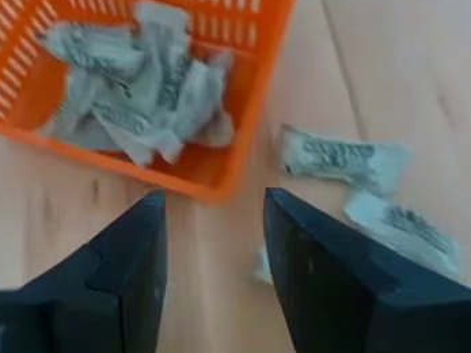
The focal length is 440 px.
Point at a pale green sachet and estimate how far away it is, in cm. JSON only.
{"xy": [322, 156], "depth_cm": 21.2}
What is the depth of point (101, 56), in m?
0.23
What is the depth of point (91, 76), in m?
0.23
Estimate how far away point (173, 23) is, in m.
0.23
